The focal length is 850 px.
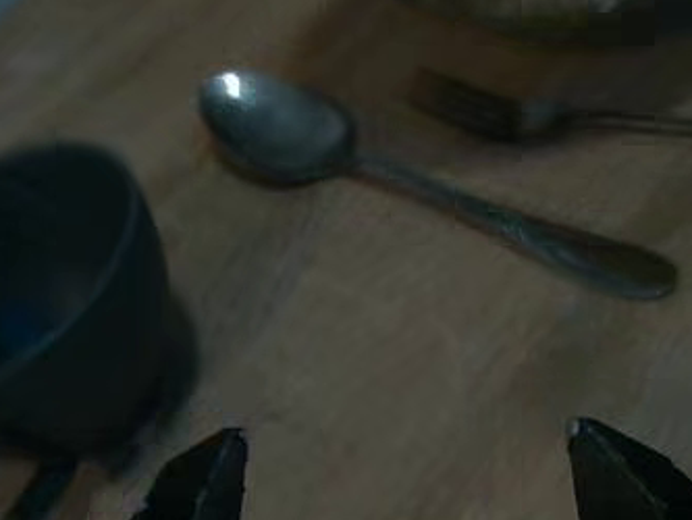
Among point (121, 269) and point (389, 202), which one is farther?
point (389, 202)

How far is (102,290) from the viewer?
0.198 meters

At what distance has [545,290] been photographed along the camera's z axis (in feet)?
0.794

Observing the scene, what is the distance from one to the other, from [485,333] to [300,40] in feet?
0.641

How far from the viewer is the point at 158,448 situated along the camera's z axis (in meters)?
0.242

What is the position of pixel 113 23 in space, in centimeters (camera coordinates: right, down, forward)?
(-12.2, -12.3, 45.6)

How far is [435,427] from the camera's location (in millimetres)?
220

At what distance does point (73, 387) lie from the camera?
0.670ft

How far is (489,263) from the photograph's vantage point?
25.6cm

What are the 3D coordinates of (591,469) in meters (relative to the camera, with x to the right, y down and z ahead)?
(0.029, 0.025, 0.099)

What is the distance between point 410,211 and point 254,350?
6.9 centimetres

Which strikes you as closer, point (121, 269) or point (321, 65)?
point (121, 269)

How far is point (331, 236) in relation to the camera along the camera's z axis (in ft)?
0.935

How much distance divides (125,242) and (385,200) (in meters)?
0.108

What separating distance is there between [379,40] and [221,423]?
189 mm

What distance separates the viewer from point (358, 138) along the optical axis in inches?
12.52

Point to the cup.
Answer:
[1,325]

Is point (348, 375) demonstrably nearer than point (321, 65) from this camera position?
Yes
